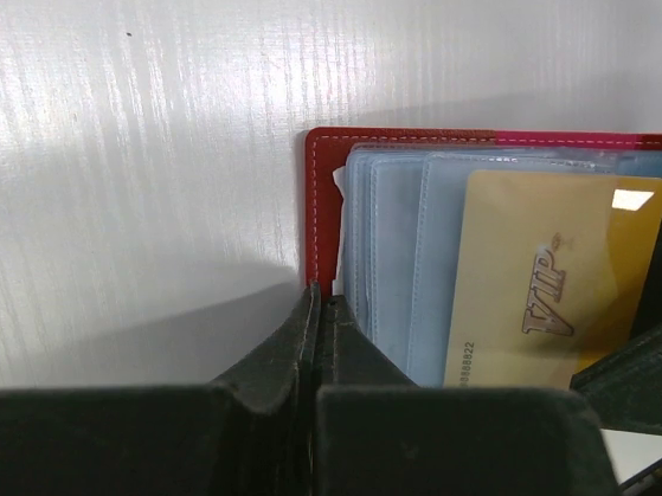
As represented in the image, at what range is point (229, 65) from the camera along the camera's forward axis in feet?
0.43

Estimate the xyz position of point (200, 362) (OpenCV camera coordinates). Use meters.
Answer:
(-0.039, 0.035, 0.141)

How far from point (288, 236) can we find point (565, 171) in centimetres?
8.3

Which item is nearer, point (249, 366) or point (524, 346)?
point (249, 366)

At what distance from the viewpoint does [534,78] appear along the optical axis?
180 mm

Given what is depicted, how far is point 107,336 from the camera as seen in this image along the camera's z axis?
12.9cm

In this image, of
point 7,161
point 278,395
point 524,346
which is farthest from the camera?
point 524,346

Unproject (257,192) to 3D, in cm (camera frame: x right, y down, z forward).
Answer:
(-2.2, -1.7, 14.0)

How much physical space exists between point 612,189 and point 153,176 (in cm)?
12.4

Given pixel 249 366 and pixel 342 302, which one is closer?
pixel 249 366

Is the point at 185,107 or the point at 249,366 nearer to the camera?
the point at 249,366

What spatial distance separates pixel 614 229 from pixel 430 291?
0.176 feet

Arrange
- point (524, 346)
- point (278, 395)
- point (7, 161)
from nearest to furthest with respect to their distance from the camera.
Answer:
point (278, 395)
point (7, 161)
point (524, 346)

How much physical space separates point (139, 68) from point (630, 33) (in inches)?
8.12

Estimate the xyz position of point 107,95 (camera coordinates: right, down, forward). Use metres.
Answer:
(-0.057, -0.039, 0.119)

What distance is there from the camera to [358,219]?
13.8 cm

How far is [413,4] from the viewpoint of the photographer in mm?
152

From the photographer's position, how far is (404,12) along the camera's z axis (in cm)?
15.1

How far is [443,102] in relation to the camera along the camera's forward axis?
0.16 meters

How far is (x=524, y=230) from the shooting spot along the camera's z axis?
0.417 feet

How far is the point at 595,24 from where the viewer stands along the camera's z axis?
0.19 m

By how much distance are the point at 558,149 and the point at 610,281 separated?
41 mm

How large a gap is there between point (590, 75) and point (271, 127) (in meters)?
0.14
